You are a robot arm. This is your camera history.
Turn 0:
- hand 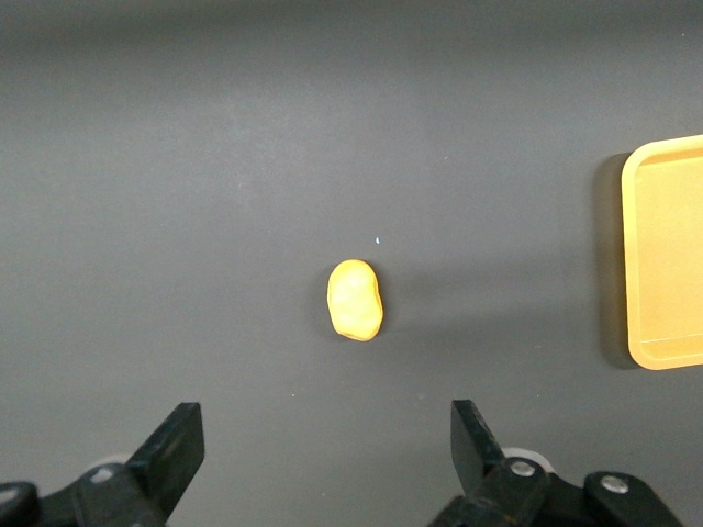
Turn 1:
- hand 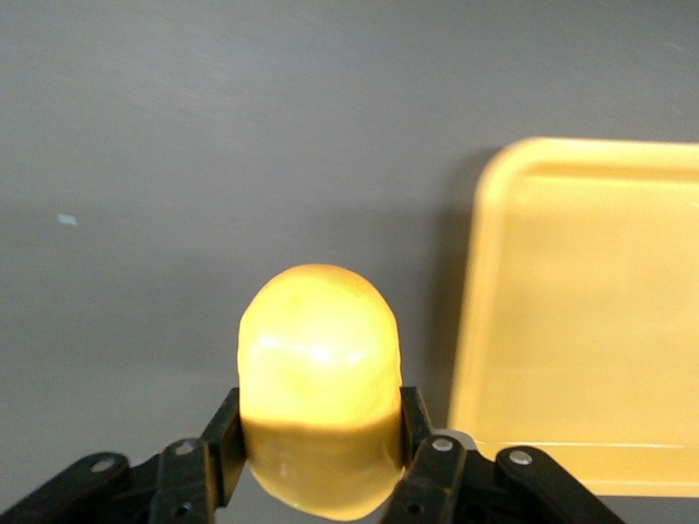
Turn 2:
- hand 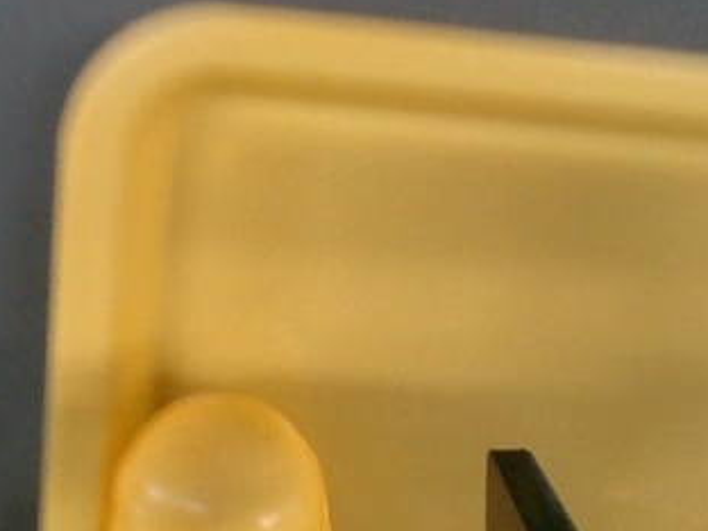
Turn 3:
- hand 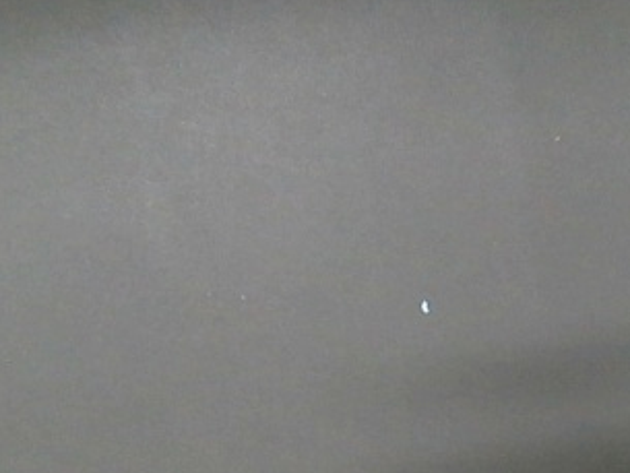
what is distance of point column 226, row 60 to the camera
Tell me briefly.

Looks like 475 mm.

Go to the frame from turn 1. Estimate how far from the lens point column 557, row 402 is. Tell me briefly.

329 mm.

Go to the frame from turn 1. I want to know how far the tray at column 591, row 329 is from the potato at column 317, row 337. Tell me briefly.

Somewhere around 263 mm.

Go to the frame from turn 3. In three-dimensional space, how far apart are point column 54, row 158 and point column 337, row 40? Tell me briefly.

Approximately 178 mm.

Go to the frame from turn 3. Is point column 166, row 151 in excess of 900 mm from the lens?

No

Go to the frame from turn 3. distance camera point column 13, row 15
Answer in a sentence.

The depth is 488 mm.

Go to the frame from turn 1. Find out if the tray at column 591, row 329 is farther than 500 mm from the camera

No

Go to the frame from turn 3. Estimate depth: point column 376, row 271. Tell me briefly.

Depth: 468 mm.

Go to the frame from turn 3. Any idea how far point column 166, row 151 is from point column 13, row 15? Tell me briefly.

About 116 mm apart.

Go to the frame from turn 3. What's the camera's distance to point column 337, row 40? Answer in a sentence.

Point column 337, row 40 sits about 468 mm away.

